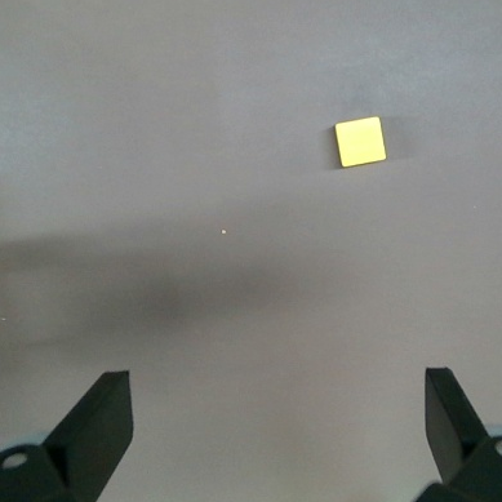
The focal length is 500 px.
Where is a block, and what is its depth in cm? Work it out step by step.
Location: (360, 141)
Endpoints: (356, 120), (364, 165)
Size in pixels = sqrt((364 - 356)^2 + (165 - 120)^2) = 46 px
True size: about 5.1 cm
Depth = focal length * true size / size in pixels = 500 * 5.1 / 46 = 55.4 cm
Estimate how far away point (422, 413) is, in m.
0.65
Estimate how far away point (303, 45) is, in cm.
59.1
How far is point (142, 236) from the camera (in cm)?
62.9
